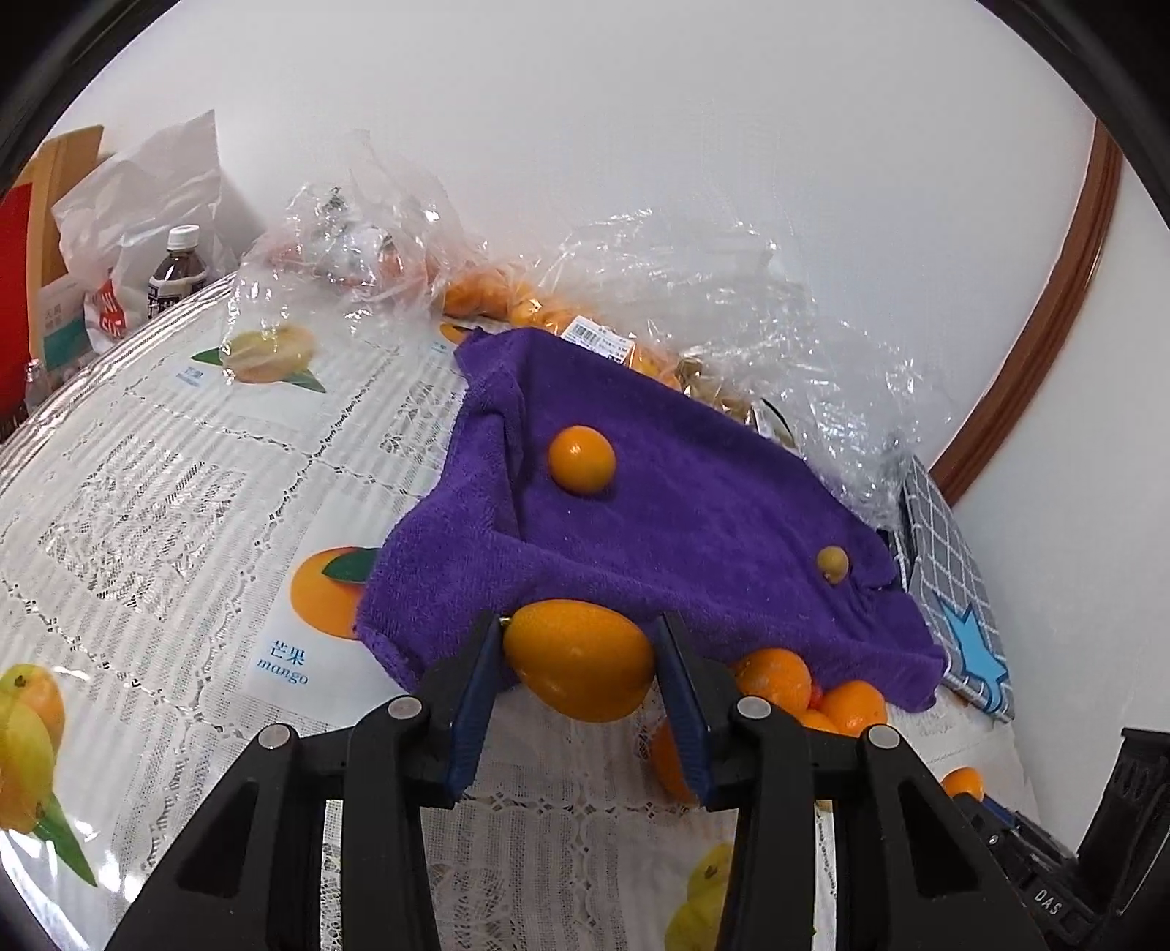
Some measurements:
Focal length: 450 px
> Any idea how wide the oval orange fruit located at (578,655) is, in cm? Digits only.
4.0
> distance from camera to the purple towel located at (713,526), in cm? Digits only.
27.6
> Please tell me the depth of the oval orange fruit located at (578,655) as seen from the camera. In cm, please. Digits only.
10.3
